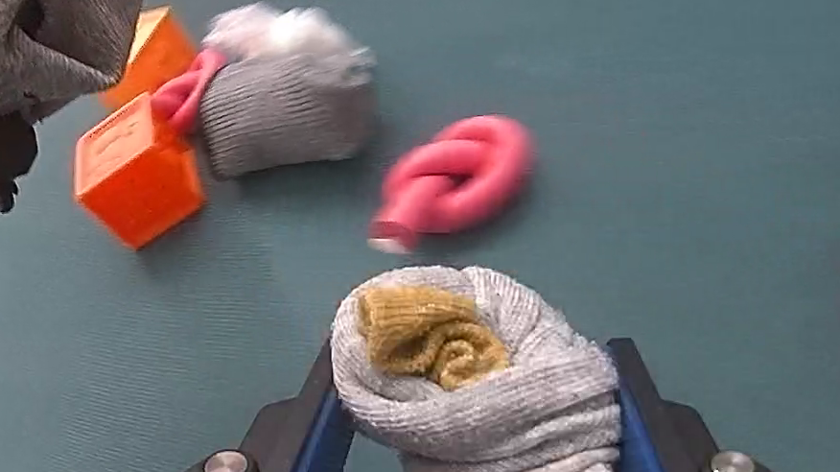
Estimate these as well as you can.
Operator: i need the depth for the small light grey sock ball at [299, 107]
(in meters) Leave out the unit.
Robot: 0.258
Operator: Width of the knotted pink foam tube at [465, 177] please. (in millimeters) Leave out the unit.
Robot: 41
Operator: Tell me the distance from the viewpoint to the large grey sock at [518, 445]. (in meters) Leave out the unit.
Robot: 0.089
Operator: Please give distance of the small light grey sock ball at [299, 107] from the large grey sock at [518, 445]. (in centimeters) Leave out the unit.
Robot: 20.7
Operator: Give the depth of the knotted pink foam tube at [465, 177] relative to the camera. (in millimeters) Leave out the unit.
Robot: 259
